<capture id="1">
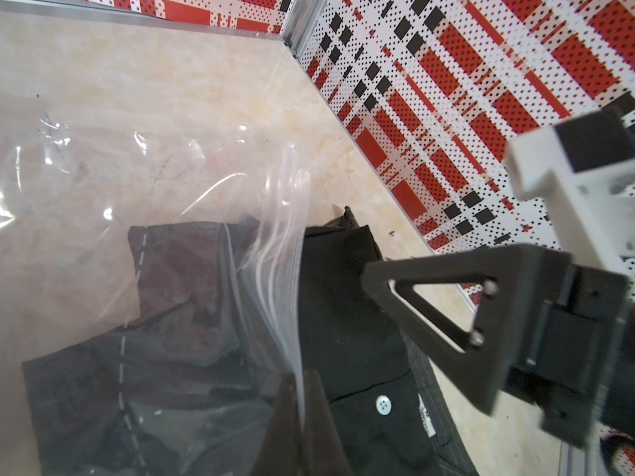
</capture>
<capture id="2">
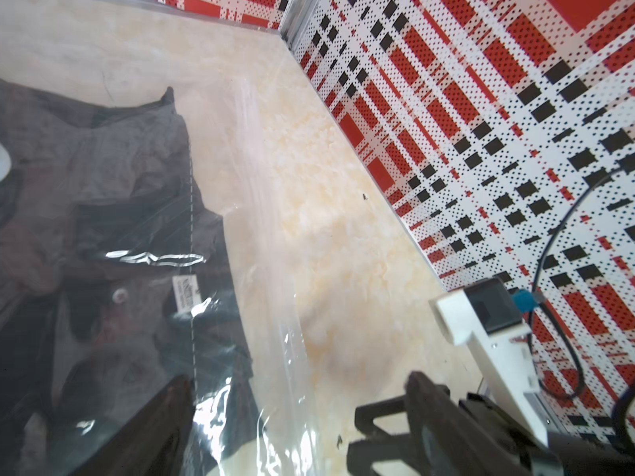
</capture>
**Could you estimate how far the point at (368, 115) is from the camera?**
56.2 cm.

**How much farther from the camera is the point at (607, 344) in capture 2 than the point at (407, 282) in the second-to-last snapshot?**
29.4 cm.

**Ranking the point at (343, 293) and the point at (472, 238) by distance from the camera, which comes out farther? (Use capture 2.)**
The point at (472, 238).

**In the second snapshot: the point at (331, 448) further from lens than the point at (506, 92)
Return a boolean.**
False

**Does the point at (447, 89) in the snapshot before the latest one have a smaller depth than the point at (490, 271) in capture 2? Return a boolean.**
True

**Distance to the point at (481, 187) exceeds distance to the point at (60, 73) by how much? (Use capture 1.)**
19.7 cm.

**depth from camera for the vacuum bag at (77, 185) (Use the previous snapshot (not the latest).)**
19.9 cm.

